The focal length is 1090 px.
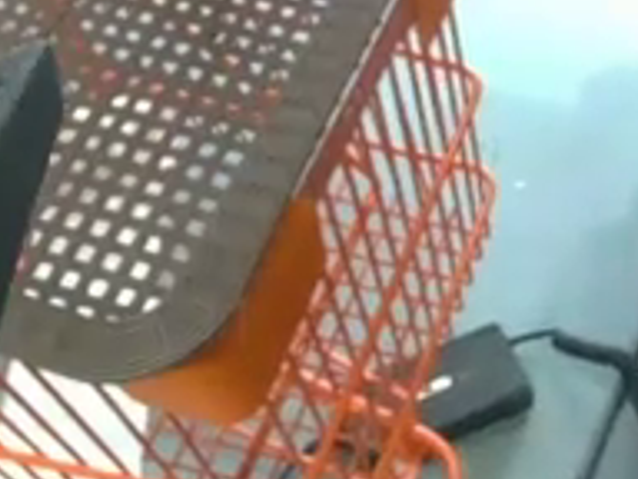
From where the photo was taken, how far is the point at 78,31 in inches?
18.11

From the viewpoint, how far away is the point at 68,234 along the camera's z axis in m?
0.40

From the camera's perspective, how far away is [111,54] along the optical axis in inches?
17.78

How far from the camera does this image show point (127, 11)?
466 millimetres

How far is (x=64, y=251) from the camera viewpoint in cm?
39.6
